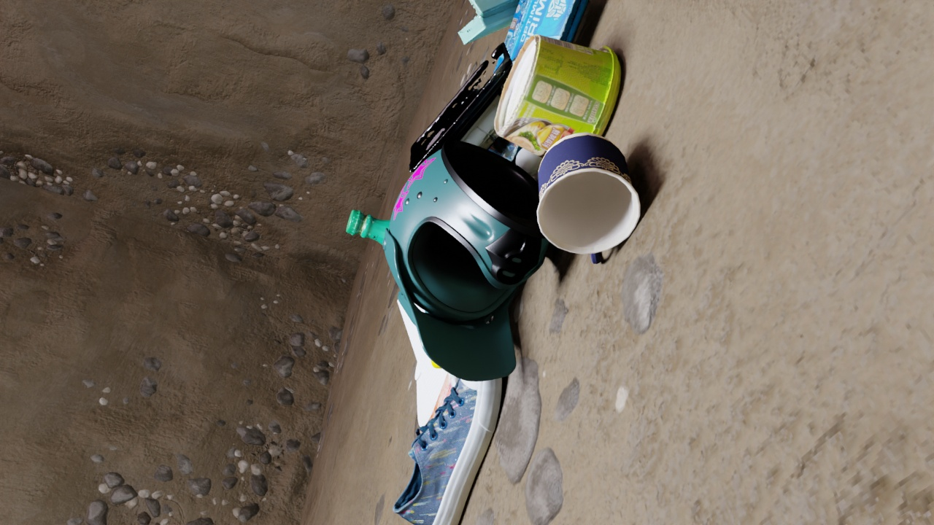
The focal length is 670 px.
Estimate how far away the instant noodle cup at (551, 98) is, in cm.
75.4
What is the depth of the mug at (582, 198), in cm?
60.8
